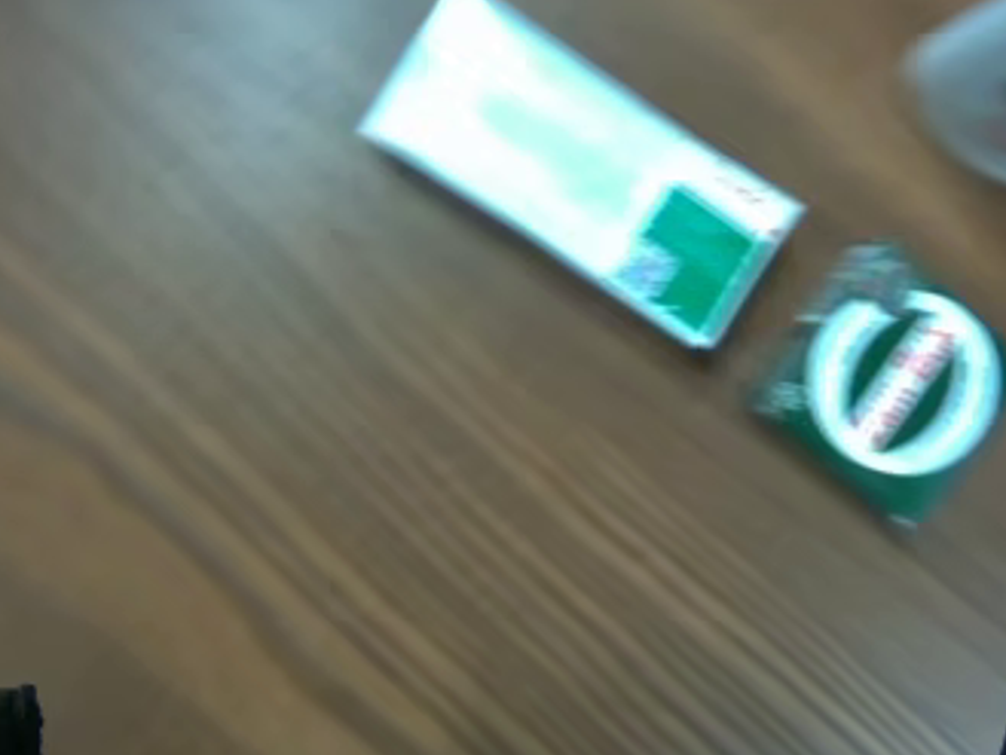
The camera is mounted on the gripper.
Query: Give me the width of the green-and-white box seen at (x=503, y=114), please. [inches] Digits only.
Result: 2.0
Query: Give an estimate of the overall length of the green-and-white box seen at (x=503, y=114). [inches] Digits only.
Result: 4.8
Query: From the camera, how far is the small green Zam-Buk box seen at (x=888, y=389) (inches)? Digits only.
Result: 11.7
Query: Tell me how far it is between the green-and-white box seen at (x=503, y=114) and the small green Zam-Buk box seen at (x=888, y=389). [inches] Digits only.
Result: 5.5
